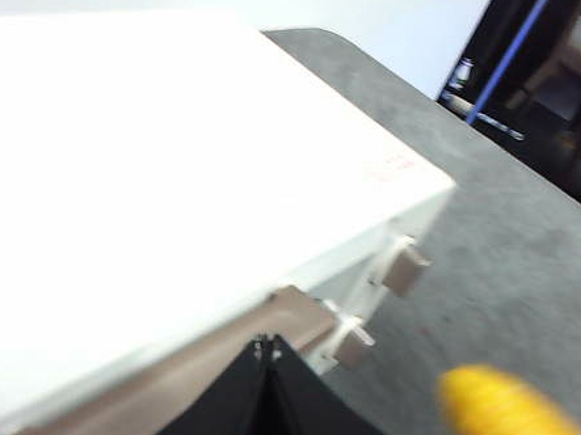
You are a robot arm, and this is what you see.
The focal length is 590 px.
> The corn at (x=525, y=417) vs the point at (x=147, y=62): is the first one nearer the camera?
yes
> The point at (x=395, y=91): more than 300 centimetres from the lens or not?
no
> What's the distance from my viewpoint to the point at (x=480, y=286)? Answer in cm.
65.5
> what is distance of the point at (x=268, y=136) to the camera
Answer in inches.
12.4
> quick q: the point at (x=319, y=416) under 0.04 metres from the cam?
no
